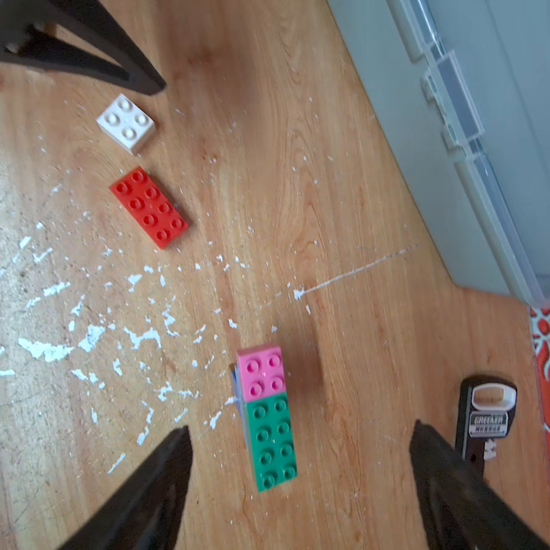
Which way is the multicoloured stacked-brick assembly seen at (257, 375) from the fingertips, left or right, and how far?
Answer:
It comes to 0.034 m left.
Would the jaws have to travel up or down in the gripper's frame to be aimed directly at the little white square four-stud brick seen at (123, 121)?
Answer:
Move up.
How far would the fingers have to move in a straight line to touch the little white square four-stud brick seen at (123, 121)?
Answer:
I estimate 0.288 m.
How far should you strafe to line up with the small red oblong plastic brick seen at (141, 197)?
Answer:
Should be 0.144 m left.
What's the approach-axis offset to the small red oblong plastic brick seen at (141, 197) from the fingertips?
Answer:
Approx. 0.205 m.
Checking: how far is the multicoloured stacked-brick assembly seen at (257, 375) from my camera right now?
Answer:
That's 0.225 m.
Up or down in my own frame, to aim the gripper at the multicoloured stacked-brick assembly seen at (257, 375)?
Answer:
Shift down.
